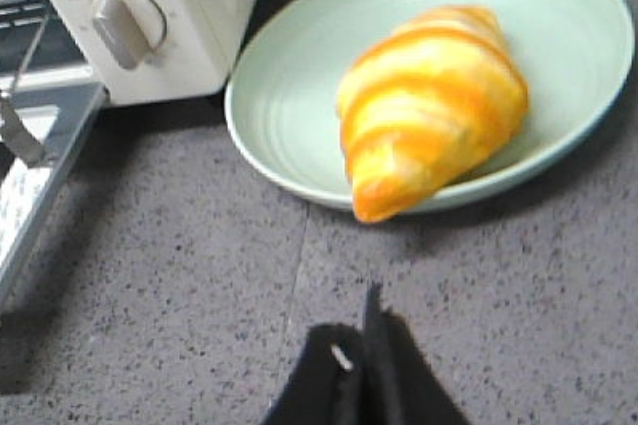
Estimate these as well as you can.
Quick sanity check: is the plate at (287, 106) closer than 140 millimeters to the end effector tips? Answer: no
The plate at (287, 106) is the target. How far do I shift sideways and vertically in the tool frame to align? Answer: 35 millimeters to the left and 45 millimeters down
